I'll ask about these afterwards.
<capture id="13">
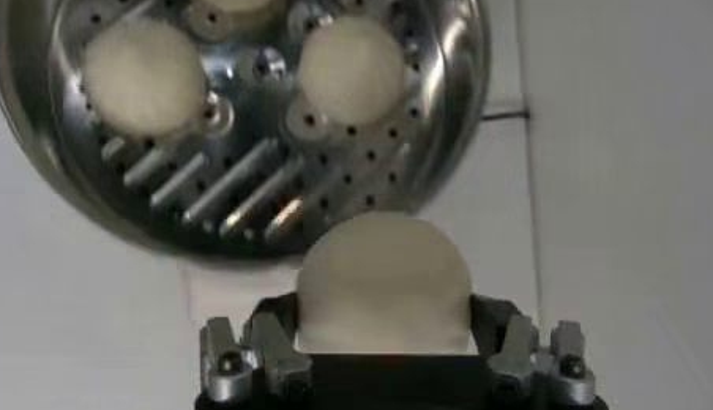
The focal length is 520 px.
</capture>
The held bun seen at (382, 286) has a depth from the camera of 8.6 inches.
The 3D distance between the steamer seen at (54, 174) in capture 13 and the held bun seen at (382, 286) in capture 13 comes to 7.4 inches.
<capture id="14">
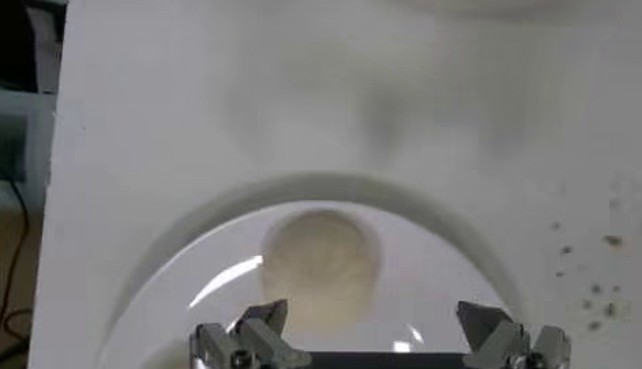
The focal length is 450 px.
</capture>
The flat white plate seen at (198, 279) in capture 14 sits 12.9 inches from the camera.
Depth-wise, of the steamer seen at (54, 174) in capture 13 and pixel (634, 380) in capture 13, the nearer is the steamer seen at (54, 174) in capture 13.
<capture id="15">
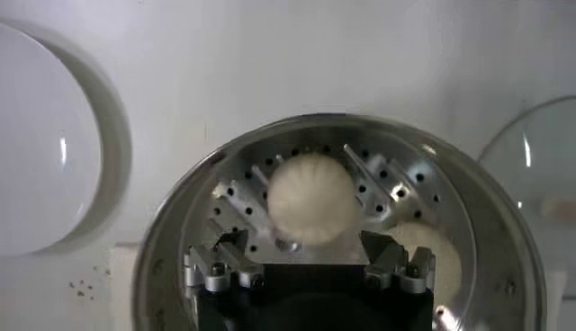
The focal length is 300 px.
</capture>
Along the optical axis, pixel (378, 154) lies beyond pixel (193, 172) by 2.7 inches.
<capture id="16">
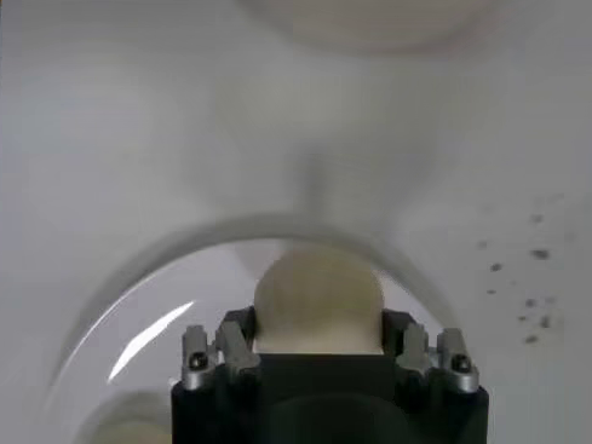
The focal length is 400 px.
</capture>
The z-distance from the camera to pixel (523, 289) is 13.0 inches.
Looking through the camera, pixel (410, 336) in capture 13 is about 8.4 inches away.
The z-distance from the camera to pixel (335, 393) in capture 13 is 5.8 inches.
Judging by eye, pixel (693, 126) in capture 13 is 14.3 inches from the camera.
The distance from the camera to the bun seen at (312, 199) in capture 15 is 8.8 inches.
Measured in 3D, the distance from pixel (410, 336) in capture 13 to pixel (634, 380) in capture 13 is 11.6 inches.
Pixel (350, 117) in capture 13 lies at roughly 14.2 inches from the camera.
